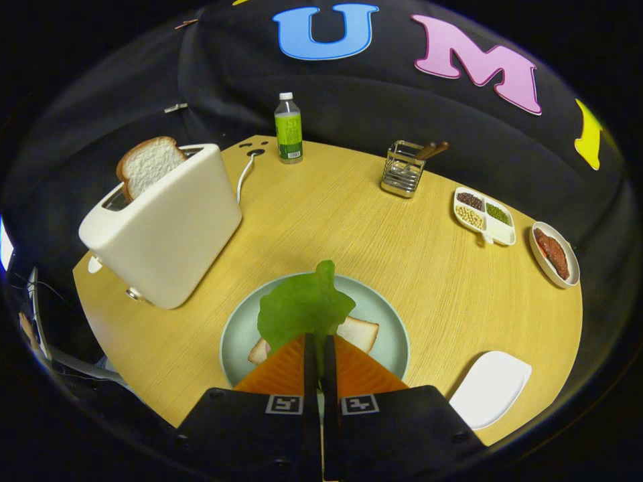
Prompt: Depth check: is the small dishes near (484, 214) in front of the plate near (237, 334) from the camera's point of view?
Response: No.

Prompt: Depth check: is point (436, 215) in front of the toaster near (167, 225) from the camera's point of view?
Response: No.

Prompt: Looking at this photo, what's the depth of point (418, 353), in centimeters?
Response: 21.5cm.

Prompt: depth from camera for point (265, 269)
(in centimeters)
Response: 30.8cm.

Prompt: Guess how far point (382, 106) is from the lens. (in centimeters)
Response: 47.5cm.

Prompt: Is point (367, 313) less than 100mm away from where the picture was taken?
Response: No.

